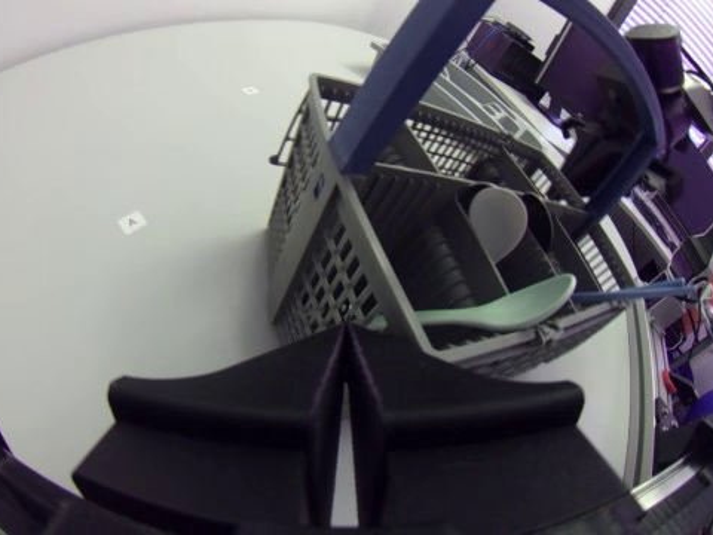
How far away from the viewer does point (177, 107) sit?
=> About 27.2 cm.
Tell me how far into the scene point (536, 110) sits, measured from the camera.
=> About 116.5 cm.
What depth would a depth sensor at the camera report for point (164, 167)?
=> The camera is 22.6 cm from point (164, 167).
